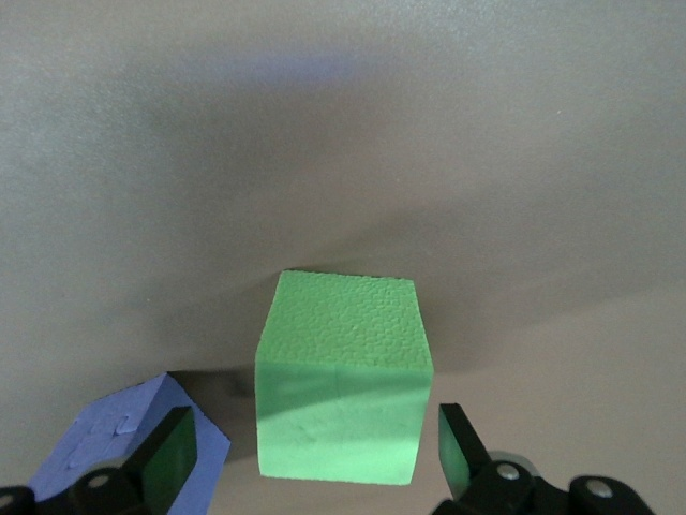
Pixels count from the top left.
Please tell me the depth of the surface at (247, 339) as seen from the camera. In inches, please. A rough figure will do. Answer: Approximately 8 inches.
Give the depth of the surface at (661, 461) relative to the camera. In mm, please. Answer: 245 millimetres.
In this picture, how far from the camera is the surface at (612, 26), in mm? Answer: About 140 millimetres.
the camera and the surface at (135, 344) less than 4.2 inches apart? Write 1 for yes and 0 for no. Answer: 0
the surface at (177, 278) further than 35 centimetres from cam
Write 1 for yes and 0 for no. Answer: 0
